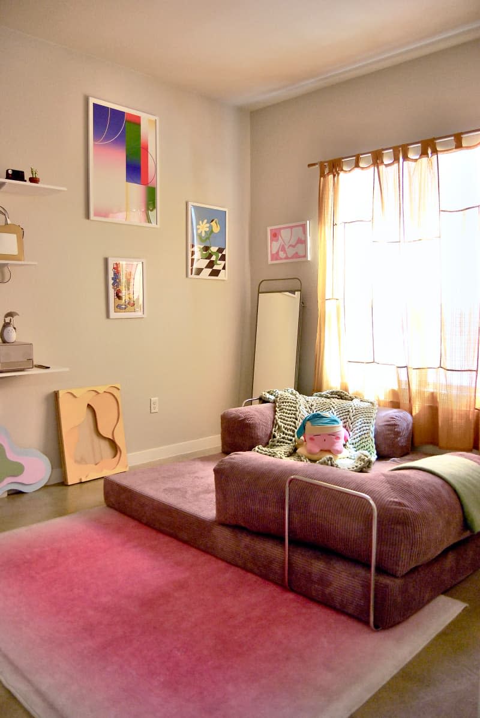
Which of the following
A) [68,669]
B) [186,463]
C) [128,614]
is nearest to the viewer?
[68,669]

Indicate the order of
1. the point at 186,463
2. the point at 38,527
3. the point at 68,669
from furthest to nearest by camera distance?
1. the point at 186,463
2. the point at 38,527
3. the point at 68,669

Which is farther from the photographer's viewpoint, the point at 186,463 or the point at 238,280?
the point at 238,280

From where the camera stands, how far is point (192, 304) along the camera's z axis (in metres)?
4.75

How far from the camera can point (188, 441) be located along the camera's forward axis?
4.81m

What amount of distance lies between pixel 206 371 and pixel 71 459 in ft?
4.60

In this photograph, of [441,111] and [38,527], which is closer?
[38,527]

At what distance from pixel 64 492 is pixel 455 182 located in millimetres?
3198

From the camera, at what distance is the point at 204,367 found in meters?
4.88

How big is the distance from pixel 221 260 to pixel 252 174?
854mm

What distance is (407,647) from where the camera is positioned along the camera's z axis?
200 centimetres

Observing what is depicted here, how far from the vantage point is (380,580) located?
2.09 metres

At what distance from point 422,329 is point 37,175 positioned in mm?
2714

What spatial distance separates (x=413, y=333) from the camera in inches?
154

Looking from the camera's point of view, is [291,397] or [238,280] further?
[238,280]

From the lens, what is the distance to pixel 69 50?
3844 millimetres

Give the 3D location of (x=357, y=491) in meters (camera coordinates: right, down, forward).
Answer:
(0.45, 0.51, 2.23)

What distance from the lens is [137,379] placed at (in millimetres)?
4430

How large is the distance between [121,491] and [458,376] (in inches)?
86.7

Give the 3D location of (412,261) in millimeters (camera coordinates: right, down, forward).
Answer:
(1156, -651, 3891)

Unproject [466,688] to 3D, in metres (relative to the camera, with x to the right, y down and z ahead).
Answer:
(0.70, 1.02, 1.80)

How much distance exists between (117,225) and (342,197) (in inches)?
65.9

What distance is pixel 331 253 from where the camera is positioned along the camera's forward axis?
14.5 ft
